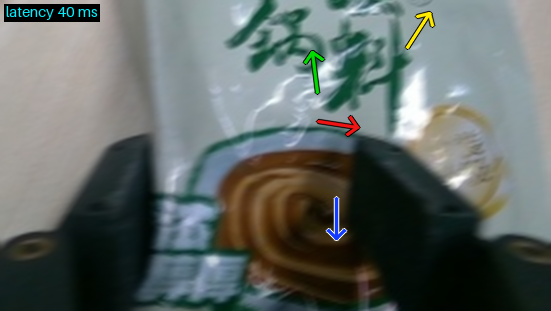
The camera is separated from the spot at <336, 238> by 91 mm.
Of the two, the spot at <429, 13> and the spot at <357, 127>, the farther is the spot at <429, 13>.
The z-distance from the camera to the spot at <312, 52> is 111 mm.
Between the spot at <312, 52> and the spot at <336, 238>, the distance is 47 mm.
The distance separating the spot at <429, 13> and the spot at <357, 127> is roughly 54 mm.
